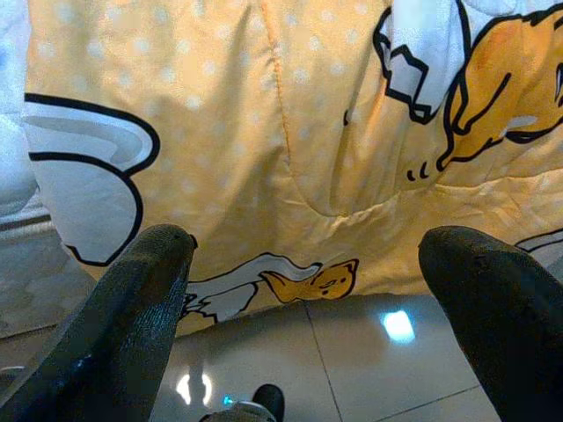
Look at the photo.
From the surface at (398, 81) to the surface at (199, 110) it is 16cm.
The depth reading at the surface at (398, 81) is 28cm.
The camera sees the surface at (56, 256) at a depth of 33cm.
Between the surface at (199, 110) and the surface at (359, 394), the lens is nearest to the surface at (199, 110).
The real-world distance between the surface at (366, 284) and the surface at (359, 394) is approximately 29cm.
